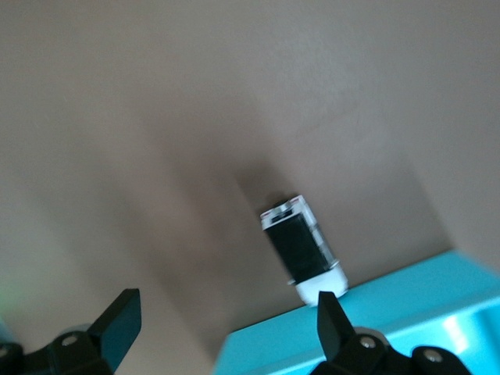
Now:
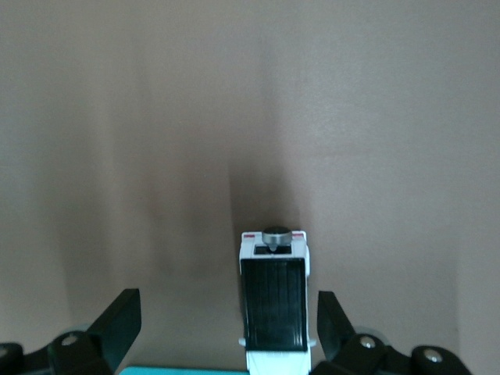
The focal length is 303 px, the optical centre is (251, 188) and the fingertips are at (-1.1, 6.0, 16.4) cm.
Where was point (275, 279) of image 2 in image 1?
[290, 232]
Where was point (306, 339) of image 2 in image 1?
[329, 262]
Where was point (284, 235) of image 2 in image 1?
[286, 203]
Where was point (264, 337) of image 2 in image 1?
[299, 272]
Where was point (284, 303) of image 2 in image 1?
[301, 245]
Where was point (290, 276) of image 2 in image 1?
[298, 227]
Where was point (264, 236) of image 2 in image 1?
[274, 210]
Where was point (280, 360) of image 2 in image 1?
[315, 282]
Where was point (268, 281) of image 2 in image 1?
[286, 236]
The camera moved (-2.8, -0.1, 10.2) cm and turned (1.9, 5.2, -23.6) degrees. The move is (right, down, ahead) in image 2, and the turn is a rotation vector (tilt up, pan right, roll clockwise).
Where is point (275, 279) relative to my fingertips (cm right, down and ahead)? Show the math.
Match in image 1: (290, 232)
Lens distortion: small
Without the rotation = (290, 232) rotated by (-1.9, -5.2, 23.6) degrees = (240, 248)
Shift in x = 240 - 275 = -35 px
Pixels from centre = 240 - 251 = -11 px
Depth = (focal length * move right - pixels from centre * move ahead) / shift = (303 * (-2.8) - (-11) * 10.2) / (-35) = (-848.4 - (-112.2)) / (-35) = -736.2 / (-35) = 21.0 cm
Right of the camera = (x - centre x) * depth / focal length = (275 - 251) * 21.0 / 303 = 1.7 cm
Down from the camera = (y - centre y) * depth / focal length = (279 - 188) * 21.0 / 303 = 6.3 cm
Offset = (right, down, depth) - fingertips = (1.7, 6.3, 21.0) - (-1.1, 6.0, 16.4) = (2.8, 0.3, 4.6) cm
Between the fingers? no
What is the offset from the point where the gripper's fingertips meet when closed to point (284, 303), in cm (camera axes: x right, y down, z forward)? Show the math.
Match in image 1: (301, 245)
Lens distortion: small
Without the rotation = (301, 245) rotated by (-1.9, -5.2, 23.6) degrees = (245, 264)
Shift in x = 245 - 284 = -39 px
Pixels from centre = 245 - 251 = -6 px
Depth = (focal length * move right - pixels from centre * move ahead) / shift = (303 * (-2.8) - (-6) * 10.2) / (-39) = (-848.4 - (-61.2)) / (-39) = -787.2 / (-39) = 20.2 cm
Right of the camera = (x - centre x) * depth / focal length = (284 - 251) * 20.2 / 303 = 2.2 cm
Down from the camera = (y - centre y) * depth / focal length = (303 - 188) * 20.2 / 303 = 7.7 cm
Offset = (right, down, depth) - fingertips = (2.2, 7.7, 20.2) - (-1.1, 6.0, 16.4) = (3.3, 1.7, 3.8) cm
Between the fingers? no
